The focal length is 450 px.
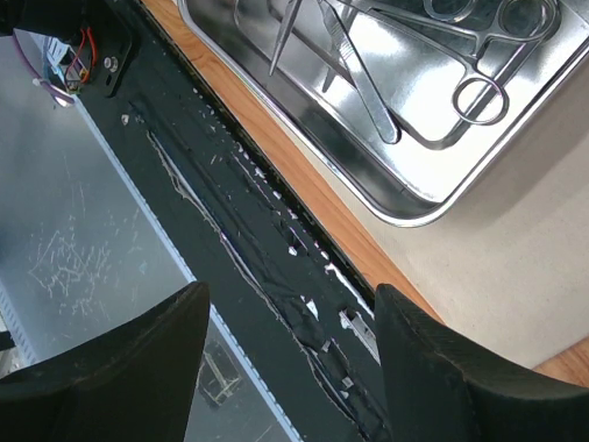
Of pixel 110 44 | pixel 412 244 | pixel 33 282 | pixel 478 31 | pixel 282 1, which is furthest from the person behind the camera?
pixel 33 282

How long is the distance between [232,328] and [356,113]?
0.201 metres

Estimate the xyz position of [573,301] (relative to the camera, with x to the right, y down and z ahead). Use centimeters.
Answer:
(13.9, 4.0, 21.7)

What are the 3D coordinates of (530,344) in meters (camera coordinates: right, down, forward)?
(0.125, 0.065, 0.231)

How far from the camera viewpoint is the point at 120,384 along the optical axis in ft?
0.264

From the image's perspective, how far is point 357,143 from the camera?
11.08 inches

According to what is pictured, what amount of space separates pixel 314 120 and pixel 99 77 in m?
0.279

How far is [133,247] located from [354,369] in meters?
0.258

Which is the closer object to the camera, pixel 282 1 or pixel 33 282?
pixel 282 1

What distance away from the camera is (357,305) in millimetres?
301

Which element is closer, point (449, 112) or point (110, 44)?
point (449, 112)

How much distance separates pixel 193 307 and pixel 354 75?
20.1cm

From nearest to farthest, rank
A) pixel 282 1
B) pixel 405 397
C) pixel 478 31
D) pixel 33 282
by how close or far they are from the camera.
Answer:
pixel 405 397, pixel 478 31, pixel 282 1, pixel 33 282

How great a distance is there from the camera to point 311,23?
29.8cm

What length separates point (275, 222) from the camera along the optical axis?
1.111 feet

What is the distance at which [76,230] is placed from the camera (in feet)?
1.693

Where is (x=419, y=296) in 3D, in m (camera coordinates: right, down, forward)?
(0.076, 0.046, 0.271)

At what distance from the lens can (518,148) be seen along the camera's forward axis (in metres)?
0.227

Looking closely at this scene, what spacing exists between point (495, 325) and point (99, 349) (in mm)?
215

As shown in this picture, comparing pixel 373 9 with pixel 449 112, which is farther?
pixel 373 9

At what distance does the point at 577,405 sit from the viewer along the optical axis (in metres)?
0.041

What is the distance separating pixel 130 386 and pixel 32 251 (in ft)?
1.945

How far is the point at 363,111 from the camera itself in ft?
0.921
